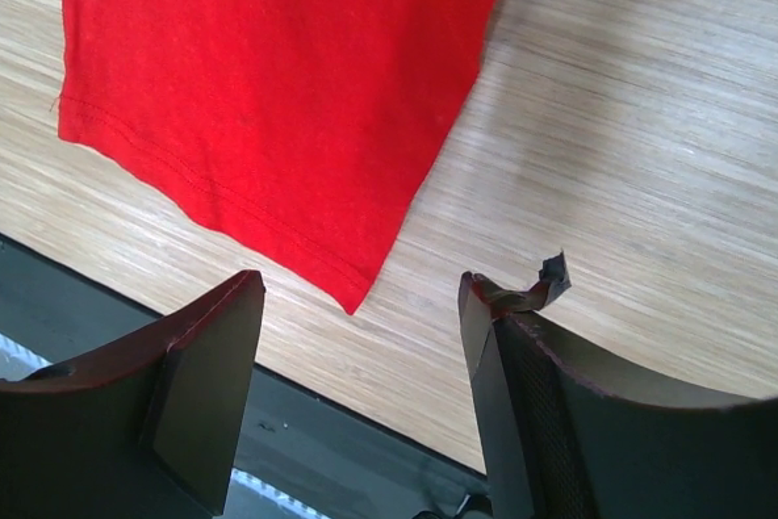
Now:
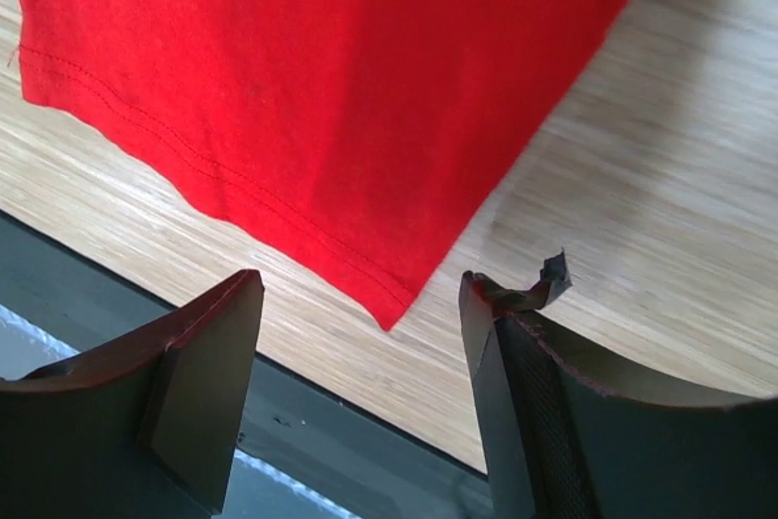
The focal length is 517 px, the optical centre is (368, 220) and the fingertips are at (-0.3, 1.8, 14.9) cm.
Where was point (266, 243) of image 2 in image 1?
[251, 249]
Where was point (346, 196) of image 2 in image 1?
[314, 200]
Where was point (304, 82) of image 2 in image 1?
[280, 112]
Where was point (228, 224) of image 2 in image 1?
[220, 234]
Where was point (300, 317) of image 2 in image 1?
[279, 316]
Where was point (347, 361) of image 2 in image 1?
[321, 355]
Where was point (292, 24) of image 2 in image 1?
[271, 69]
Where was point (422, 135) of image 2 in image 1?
[367, 148]
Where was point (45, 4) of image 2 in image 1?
[84, 63]
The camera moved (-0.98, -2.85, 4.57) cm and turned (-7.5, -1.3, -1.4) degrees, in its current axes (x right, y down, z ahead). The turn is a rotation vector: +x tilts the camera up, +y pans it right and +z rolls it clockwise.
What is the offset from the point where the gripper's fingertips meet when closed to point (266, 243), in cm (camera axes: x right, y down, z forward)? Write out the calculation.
Match in image 1: (251, 249)
Lens distortion: small
Without the rotation = (251, 249) rotated by (7.5, 1.3, 1.4) degrees = (263, 179)
Disparity in y = 179 - 243 = -64 px
Pixels from centre = 179 - 220 = -41 px
Depth = (focal length * move down - pixels from centre * move ahead) / disparity = (517 * (-2.85) - (-41) * 4.57) / (-64) = (-1473.45 - (-187.37)) / (-64) = -1286.08 / (-64) = 20.1 cm
Right of the camera = (x - centre x) * depth / focal length = (266 - 368) * 20.1 / 517 = -4.0 cm
Down from the camera = (y - centre y) * depth / focal length = (243 - 220) * 20.1 / 517 = 0.9 cm
From the fingertips = (right, down, depth) - fingertips = (-4.0, 0.9, 20.1) - (-0.3, 1.8, 14.9) = (-3.7, -0.9, 5.2) cm
Is that point where the fingertips would close? no
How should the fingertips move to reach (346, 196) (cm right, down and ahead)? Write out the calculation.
Match in image 1: (314, 200)
Lens distortion: small
Without the rotation = (314, 200) rotated by (7.5, 1.3, 1.4) degrees = (327, 130)
Disparity in y = 130 - 196 = -66 px
Pixels from centre = 130 - 220 = -90 px
Depth = (focal length * move down - pixels from centre * move ahead) / disparity = (517 * (-2.85) - (-90) * 4.57) / (-66) = (-1473.45 - (-411.3)) / (-66) = -1062.15 / (-66) = 16.1 cm
Right of the camera = (x - centre x) * depth / focal length = (346 - 368) * 16.1 / 517 = -0.7 cm
Down from the camera = (y - centre y) * depth / focal length = (196 - 220) * 16.1 / 517 = -0.7 cm
From the fingertips = (right, down, depth) - fingertips = (-0.7, -0.7, 16.1) - (-0.3, 1.8, 14.9) = (-0.4, -2.5, 1.2) cm
Is that point where the fingertips would close? no
